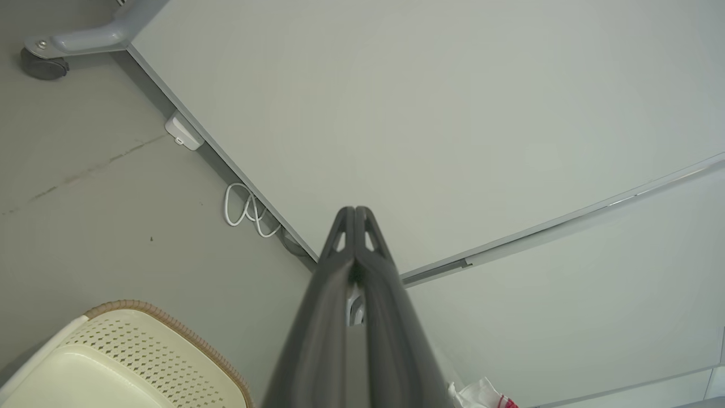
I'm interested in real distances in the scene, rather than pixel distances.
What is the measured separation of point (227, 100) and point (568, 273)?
1.135 metres

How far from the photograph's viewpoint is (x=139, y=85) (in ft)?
2.198

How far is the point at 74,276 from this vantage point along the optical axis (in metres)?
0.410

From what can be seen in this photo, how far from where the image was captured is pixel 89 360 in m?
0.375

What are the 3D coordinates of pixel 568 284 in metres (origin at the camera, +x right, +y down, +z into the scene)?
(0.696, 0.301, 0.916)

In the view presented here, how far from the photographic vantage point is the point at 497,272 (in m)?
0.911

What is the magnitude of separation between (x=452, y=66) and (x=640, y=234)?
76.7 centimetres

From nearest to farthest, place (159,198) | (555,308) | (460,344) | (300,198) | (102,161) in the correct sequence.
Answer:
(102,161)
(159,198)
(300,198)
(555,308)
(460,344)

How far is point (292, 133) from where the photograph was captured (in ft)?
2.283

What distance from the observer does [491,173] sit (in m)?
0.728

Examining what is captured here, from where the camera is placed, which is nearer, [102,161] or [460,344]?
[102,161]

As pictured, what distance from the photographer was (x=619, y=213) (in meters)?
0.762

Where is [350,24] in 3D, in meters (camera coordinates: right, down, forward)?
(-0.024, -0.353, 0.567)

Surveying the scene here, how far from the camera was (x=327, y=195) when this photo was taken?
0.786 meters

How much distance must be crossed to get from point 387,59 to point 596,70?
0.456 metres

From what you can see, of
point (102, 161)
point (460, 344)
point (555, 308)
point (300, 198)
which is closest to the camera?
point (102, 161)

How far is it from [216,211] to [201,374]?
409mm

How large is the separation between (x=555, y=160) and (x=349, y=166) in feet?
1.740

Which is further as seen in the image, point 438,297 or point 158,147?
point 438,297

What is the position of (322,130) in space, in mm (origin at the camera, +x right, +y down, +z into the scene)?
(-101, -161, 689)

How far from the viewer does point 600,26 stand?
1.778 feet

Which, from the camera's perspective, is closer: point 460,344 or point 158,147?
point 158,147

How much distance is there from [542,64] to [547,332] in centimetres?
100.0
